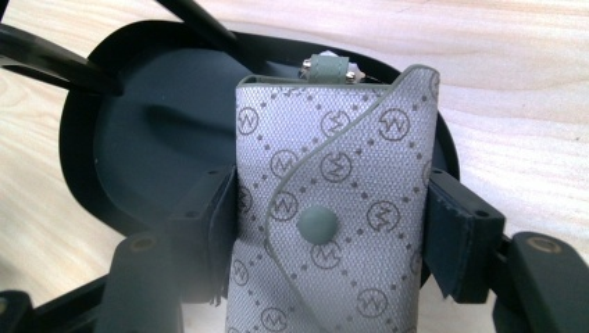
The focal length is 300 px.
depth from camera for the spot at (320, 181)
Use a full sentence. -> Relative to the camera, the spot at (320, 181) sits at a depth of 0.082m.
depth from camera for the spot at (89, 244)
Use a full sentence. -> Relative to the camera, the spot at (89, 244) sits at a depth of 0.255m.
depth from camera for the spot at (395, 235)
Use a full sentence. -> Relative to the camera, the spot at (395, 235) sits at a depth of 0.081m.
depth from camera for the spot at (325, 318)
Use a full sentence. -> Relative to the camera, the spot at (325, 318) sits at a depth of 0.085m.
